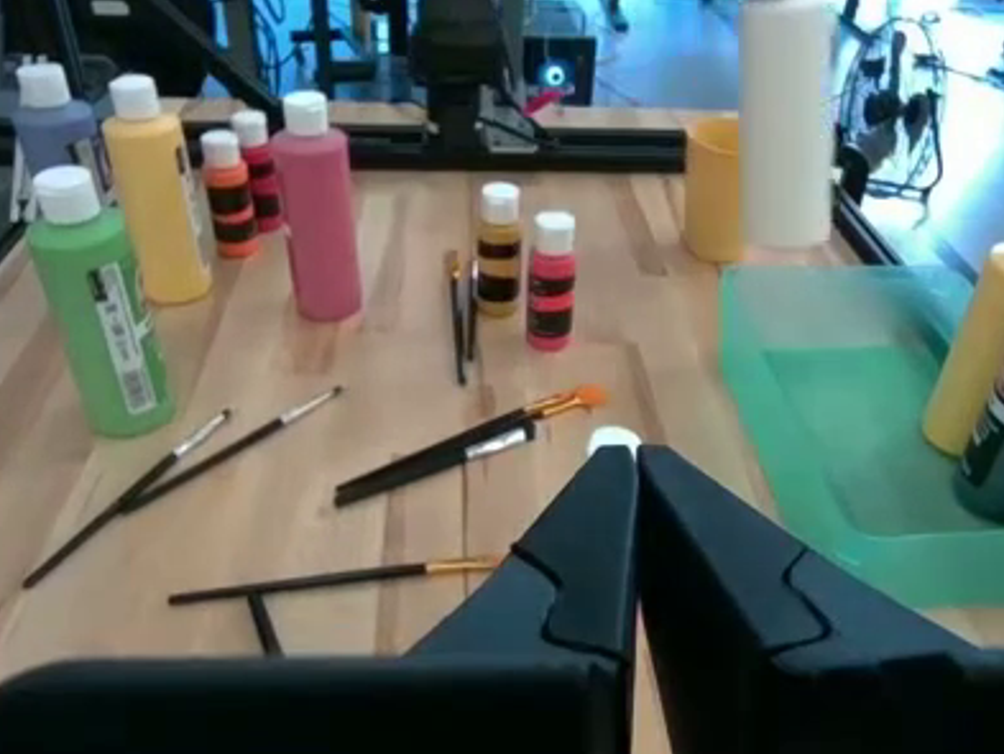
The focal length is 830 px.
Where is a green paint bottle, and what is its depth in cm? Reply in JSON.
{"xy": [83, 254], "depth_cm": 43.1}
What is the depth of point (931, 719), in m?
0.040
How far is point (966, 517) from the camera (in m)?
0.495
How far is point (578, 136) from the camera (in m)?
0.886
